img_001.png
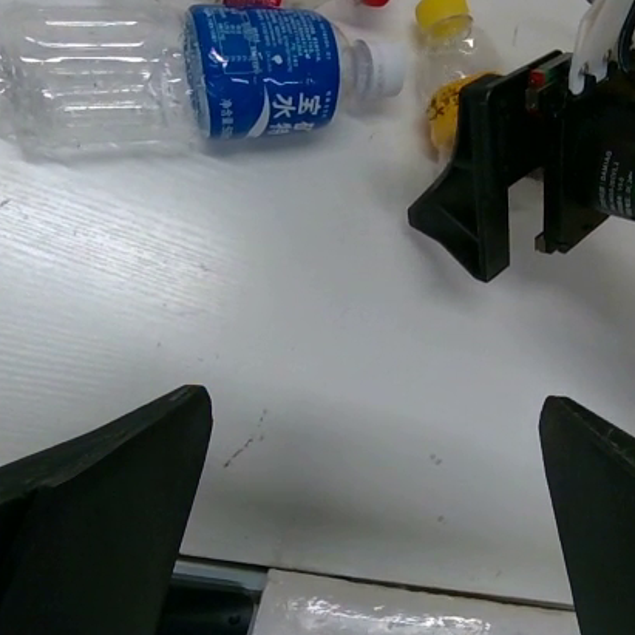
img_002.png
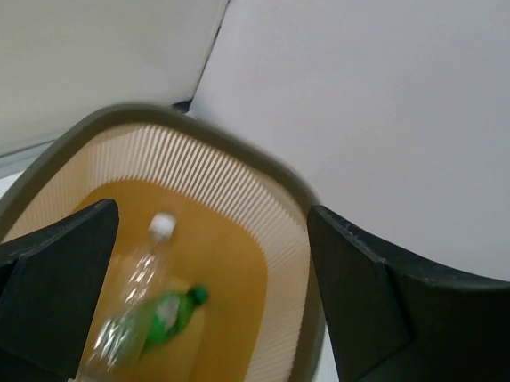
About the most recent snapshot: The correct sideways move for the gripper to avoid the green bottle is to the right.
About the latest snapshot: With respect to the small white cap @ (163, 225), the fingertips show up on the right side of the frame.
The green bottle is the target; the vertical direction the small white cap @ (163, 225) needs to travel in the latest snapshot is down.
